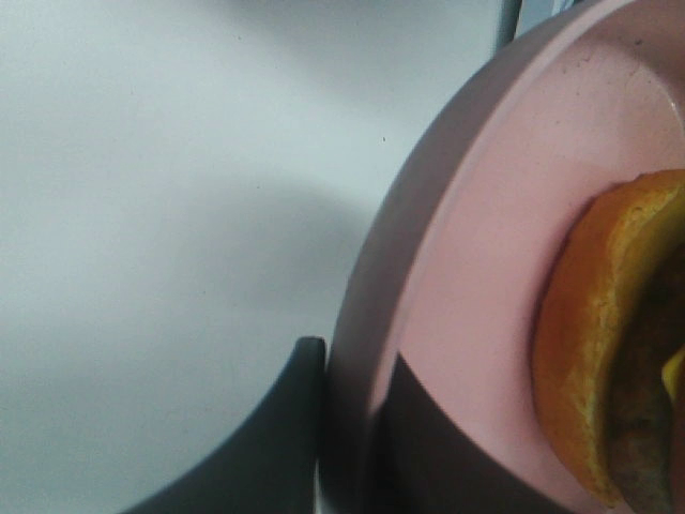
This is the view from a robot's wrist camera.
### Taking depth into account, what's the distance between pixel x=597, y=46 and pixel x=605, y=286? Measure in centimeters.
6.0

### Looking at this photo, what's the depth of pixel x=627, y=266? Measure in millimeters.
136

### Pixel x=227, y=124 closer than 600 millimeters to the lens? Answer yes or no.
Yes.

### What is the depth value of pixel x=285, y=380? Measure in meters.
0.094

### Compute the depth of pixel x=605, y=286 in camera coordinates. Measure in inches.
5.3

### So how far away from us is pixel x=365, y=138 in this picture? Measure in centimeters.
34.9

